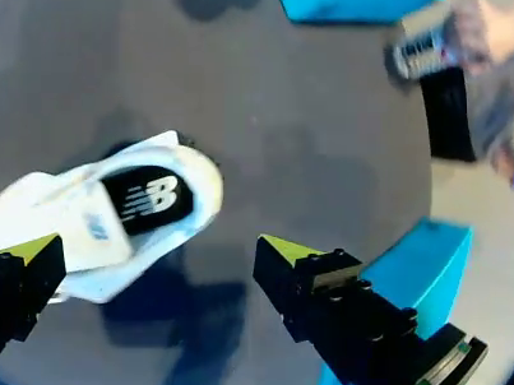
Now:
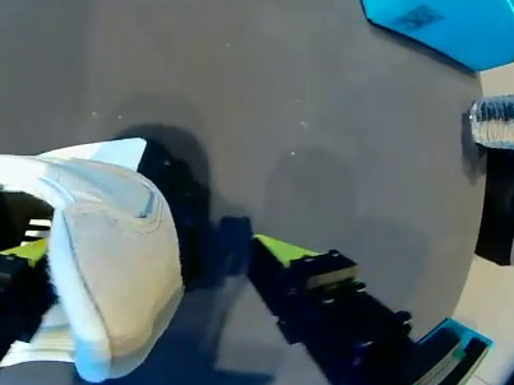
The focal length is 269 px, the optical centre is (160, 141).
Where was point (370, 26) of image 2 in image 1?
[295, 24]
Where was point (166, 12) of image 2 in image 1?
[162, 52]
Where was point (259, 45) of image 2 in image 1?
[221, 60]
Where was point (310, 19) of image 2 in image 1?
[249, 33]
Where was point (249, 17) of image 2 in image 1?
[211, 44]
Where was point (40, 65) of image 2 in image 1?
[92, 101]
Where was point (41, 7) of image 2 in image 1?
[78, 61]
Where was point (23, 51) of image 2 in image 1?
[76, 94]
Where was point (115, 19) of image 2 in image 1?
[132, 63]
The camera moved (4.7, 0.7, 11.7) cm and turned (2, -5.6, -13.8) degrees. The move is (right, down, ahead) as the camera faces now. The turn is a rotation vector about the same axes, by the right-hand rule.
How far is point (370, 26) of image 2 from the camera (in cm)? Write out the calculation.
Same point in image 1: (295, 24)
Lens distortion: too large to triangulate
Depth: about 17.1 cm
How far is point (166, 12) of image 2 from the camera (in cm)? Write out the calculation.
Same point in image 1: (162, 52)
Lens distortion: too large to triangulate
Depth: about 16.7 cm
